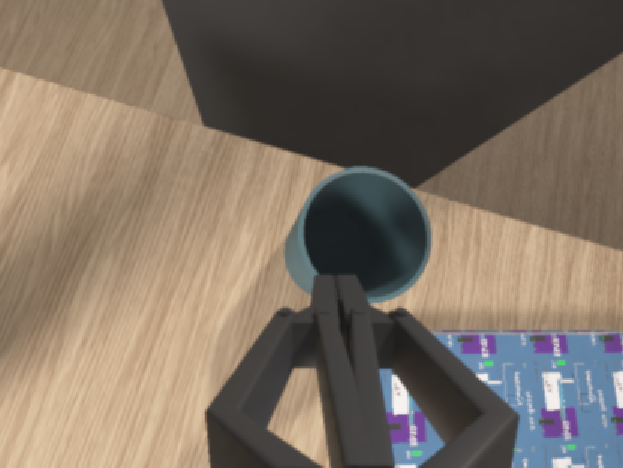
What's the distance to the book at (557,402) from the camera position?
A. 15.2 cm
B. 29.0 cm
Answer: B
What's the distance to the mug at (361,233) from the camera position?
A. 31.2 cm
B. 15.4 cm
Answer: A
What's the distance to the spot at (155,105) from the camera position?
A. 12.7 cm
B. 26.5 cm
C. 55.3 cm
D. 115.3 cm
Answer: D
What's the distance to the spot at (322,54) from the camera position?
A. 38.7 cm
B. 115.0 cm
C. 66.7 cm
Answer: C
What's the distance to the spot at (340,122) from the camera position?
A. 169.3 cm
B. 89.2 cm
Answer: B
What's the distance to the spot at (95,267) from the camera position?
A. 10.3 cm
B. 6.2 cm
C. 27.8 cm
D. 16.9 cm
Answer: C
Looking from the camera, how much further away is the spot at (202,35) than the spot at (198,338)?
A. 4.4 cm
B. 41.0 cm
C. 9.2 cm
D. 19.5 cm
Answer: B
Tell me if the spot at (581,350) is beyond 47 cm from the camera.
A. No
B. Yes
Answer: A
